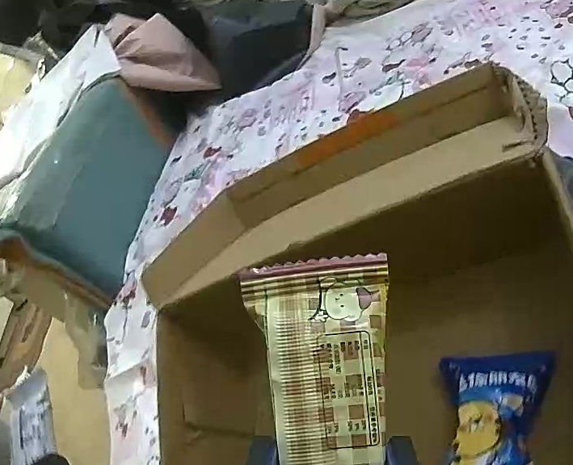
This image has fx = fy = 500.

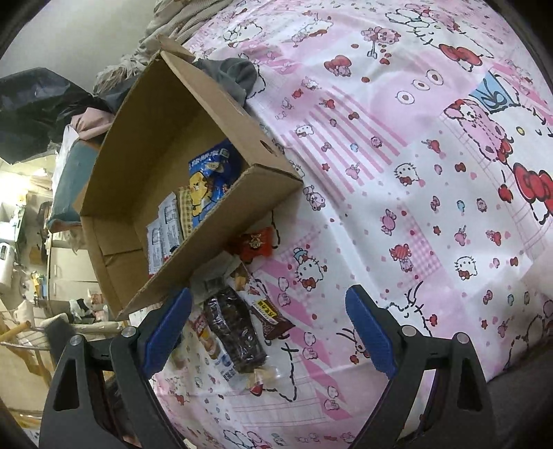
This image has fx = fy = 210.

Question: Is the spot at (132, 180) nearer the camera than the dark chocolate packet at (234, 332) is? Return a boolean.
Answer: false

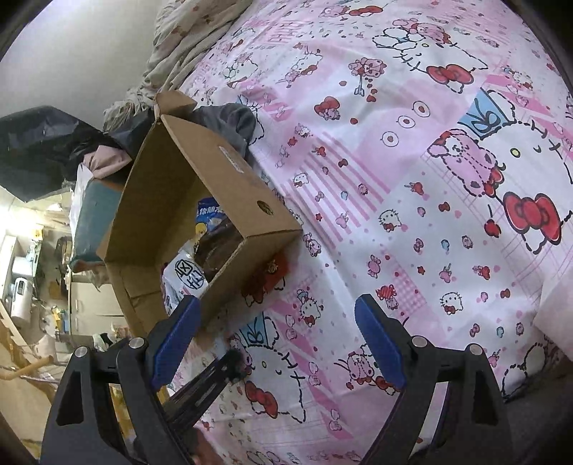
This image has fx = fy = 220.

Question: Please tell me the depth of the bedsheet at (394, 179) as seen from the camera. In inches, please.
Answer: The depth of the bedsheet at (394, 179) is 6.1 in.

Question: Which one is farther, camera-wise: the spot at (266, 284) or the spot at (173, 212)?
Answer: For the spot at (266, 284) versus the spot at (173, 212), the deeper object is the spot at (173, 212).

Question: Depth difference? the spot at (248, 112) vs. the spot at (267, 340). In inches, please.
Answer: The range offset of the spot at (248, 112) beyond the spot at (267, 340) is 1.8 in.

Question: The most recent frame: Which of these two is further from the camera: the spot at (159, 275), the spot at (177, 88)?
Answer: Checking the spot at (159, 275) against the spot at (177, 88), the farther from the camera turns out to be the spot at (177, 88).

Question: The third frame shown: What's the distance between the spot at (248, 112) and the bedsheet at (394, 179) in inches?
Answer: The 3D distance between the spot at (248, 112) and the bedsheet at (394, 179) comes to 8.8 in.

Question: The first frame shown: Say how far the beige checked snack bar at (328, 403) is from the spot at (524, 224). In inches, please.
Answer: The distance from the beige checked snack bar at (328, 403) to the spot at (524, 224) is 9.2 in.

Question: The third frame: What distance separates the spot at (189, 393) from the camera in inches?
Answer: The spot at (189, 393) sits 5.7 in from the camera.

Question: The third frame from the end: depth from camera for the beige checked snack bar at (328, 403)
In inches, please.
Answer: As far as I can tell, the beige checked snack bar at (328, 403) is 4.2 in from the camera.

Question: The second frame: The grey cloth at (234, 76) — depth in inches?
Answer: The grey cloth at (234, 76) has a depth from the camera of 9.2 in.

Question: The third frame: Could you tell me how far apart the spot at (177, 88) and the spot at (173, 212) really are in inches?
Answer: A string stretched from the spot at (177, 88) to the spot at (173, 212) would measure 27.7 in.

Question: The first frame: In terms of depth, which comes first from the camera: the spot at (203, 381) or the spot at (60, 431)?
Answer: The spot at (203, 381) and the spot at (60, 431) differ in depth, and the closer of them is the spot at (203, 381).

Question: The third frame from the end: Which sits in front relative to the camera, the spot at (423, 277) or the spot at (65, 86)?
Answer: Looking at the spot at (423, 277) and the spot at (65, 86), what sits nearer the lens is the spot at (423, 277).

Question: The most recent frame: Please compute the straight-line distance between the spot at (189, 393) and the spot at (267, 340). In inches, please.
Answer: In the real scene, the spot at (189, 393) and the spot at (267, 340) are separated by 4.3 in, point to point.

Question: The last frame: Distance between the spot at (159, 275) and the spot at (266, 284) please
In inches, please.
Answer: Measured point to point, the spot at (159, 275) and the spot at (266, 284) are 9.8 in apart.

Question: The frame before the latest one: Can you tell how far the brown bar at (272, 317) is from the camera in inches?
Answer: Seen from the camera, the brown bar at (272, 317) lies at a depth of 7.2 in.

